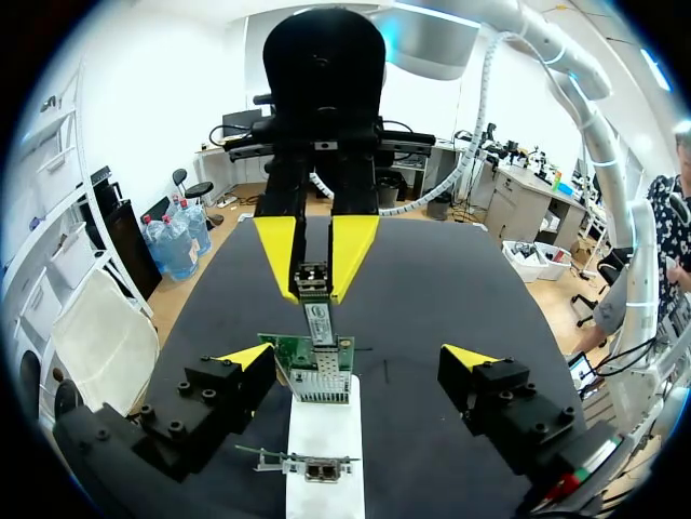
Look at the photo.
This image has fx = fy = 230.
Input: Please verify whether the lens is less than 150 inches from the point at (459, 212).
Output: yes
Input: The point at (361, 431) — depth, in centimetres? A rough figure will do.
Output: 20 centimetres from the camera.
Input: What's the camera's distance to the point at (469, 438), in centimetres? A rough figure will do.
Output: About 19 centimetres.
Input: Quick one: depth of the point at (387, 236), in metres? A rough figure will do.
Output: I'd say 0.52 metres.
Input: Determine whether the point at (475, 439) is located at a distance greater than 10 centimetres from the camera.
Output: yes
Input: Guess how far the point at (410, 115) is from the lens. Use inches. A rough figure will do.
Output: Around 88 inches.
